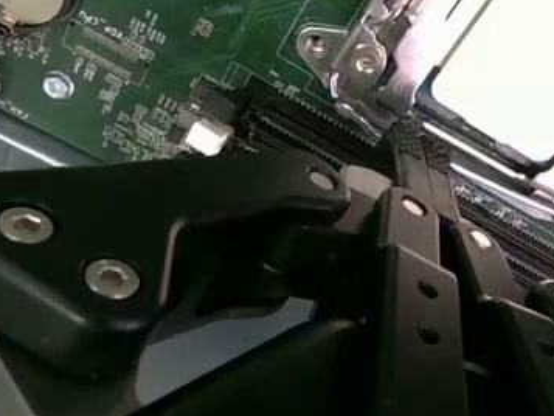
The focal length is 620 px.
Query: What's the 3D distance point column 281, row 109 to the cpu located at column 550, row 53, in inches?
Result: Approximately 2.7in.
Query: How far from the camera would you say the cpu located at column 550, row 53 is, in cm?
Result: 13.7cm from the camera.
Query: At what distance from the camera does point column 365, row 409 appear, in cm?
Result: That's 6.8cm.
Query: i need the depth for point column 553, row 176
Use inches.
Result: Depth: 6.2in.
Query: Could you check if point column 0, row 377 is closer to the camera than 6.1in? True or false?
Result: True.
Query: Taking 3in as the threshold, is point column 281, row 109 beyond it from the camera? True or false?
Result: True.
